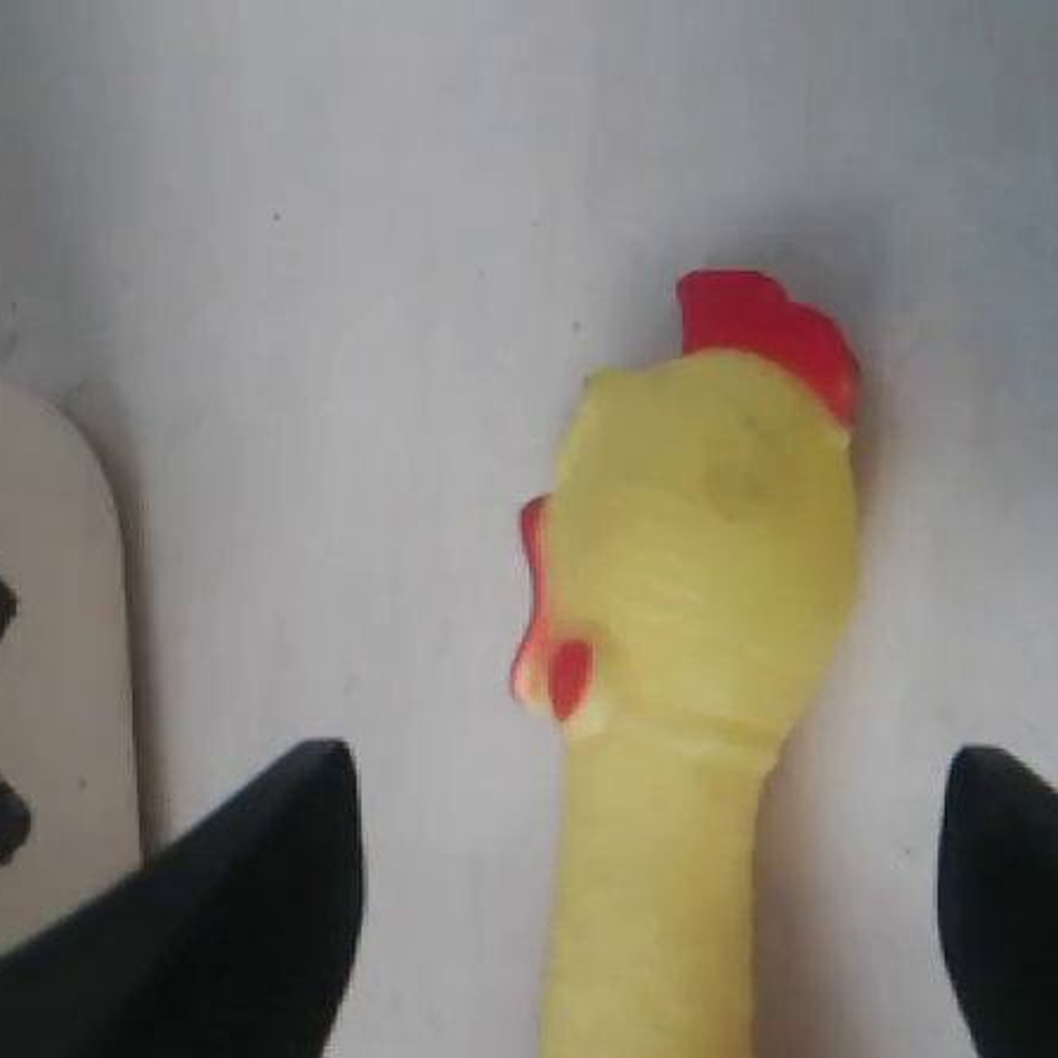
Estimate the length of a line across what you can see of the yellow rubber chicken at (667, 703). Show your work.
Actual span: about 3.8 cm
Endpoints: (519, 694), (802, 712)
Span in pixels = sqrt((802 - 519)^2 + (712 - 694)^2) = 284 px
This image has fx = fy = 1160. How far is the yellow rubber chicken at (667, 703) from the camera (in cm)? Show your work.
Distance = focal length * actual span / span in pixels = 1160 * 3.8 / 284 = 15.5 cm
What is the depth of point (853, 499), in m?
0.158
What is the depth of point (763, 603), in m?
0.145
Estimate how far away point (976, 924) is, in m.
0.108
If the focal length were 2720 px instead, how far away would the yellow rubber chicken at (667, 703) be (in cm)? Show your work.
Distance = focal length * actual span / span in pixels = 2720 * 3.8 / 284 = 36.4 cm
